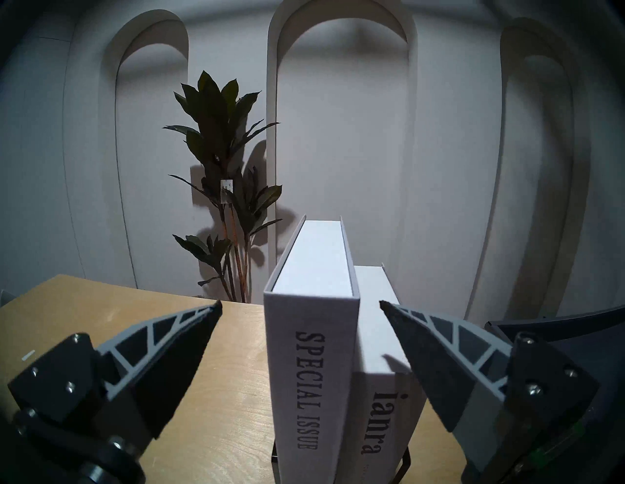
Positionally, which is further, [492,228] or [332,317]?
[492,228]

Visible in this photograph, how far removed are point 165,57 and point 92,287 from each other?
1644 millimetres

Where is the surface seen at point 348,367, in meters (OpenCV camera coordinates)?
(0.019, 0.058, 0.104)

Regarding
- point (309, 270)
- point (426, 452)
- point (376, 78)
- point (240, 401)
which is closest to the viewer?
point (309, 270)

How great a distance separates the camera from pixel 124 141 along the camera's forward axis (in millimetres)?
1611

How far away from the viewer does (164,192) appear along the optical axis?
66.02 inches

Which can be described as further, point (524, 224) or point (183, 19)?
point (524, 224)

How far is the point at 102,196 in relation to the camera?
1563mm

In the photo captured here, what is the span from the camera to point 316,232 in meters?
0.201

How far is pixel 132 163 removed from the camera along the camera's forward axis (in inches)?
65.05

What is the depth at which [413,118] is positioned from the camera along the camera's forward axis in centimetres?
120.3

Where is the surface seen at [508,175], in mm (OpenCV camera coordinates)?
(1287, -418, 1338)

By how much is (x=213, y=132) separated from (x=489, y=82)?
1460mm

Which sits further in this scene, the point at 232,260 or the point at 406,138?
the point at 232,260

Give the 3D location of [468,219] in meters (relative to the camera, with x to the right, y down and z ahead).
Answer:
(0.922, -0.121, 1.275)

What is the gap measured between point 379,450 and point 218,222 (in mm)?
1506

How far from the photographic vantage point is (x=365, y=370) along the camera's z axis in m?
0.117

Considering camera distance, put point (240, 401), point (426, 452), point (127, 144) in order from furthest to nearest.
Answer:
point (127, 144) → point (240, 401) → point (426, 452)

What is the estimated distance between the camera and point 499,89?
3.458 ft

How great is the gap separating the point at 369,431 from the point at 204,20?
1843 millimetres

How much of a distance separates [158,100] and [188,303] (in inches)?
64.09

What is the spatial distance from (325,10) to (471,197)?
1409mm

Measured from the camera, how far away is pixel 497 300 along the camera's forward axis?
1.565 metres
